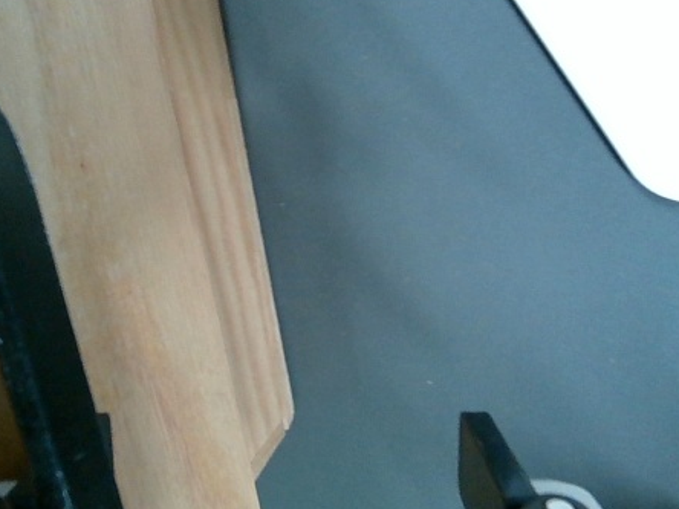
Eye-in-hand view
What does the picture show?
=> A plain dark grey surface with a pale wooden piece along the left, a white object in the top right corner, and black parts at the left and bottom edges.
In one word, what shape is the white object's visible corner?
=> Rounded
Distance of the spot at pixel (48, 387) relative to the point seen at (3, 315) (metres)?
=> 0.015 meters
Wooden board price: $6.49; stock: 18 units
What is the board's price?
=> $6.49
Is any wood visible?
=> Yes, on the left.
Work out how far the point seen at (3, 315) is from the camera's viewpoint. (in metres)
=> 0.094 meters
